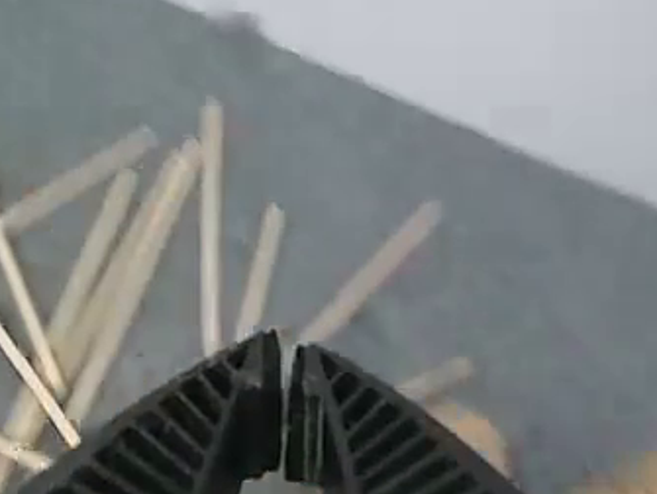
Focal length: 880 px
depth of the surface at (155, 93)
about 54.4 cm
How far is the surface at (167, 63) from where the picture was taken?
about 56.2 cm
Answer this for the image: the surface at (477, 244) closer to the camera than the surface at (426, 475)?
no
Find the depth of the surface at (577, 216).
about 56.2 cm
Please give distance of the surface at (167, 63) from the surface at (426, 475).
about 49.6 cm
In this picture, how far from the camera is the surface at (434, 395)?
about 46.3 cm
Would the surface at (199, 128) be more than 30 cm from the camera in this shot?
yes
